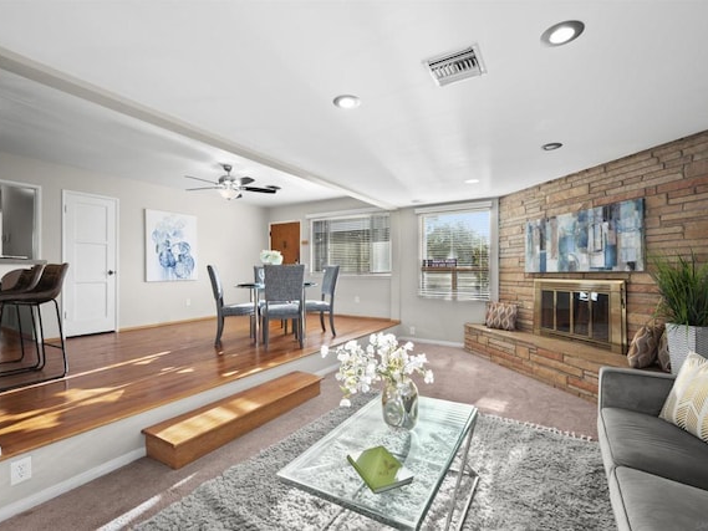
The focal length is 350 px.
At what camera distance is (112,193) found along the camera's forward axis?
5.28m

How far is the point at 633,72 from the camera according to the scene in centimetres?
195

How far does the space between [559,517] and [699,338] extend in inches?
72.7

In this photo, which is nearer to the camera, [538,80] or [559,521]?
[559,521]

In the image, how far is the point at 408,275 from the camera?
20.0 feet

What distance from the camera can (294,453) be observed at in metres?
2.27

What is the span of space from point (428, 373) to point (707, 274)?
2.43 meters

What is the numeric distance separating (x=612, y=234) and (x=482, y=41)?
9.23 ft

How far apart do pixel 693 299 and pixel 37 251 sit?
6870 mm

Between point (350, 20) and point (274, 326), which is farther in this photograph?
point (274, 326)

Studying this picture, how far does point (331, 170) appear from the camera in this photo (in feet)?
13.2

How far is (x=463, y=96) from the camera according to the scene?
225 cm

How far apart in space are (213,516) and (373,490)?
929mm

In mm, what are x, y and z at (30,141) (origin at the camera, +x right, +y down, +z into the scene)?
(-3528, -1358, 3838)

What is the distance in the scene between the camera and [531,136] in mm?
2886

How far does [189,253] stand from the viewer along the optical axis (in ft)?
20.8

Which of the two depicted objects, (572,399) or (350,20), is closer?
(350,20)

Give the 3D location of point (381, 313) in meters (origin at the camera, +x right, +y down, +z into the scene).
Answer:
(0.51, 0.91, 6.48)

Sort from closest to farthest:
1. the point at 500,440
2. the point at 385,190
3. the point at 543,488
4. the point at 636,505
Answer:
the point at 636,505 → the point at 543,488 → the point at 500,440 → the point at 385,190

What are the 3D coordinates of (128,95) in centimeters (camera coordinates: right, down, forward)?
(-148, -112, 230)

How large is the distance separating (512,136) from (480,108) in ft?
2.12

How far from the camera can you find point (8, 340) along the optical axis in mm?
4460

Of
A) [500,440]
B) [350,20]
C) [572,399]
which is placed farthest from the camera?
[572,399]
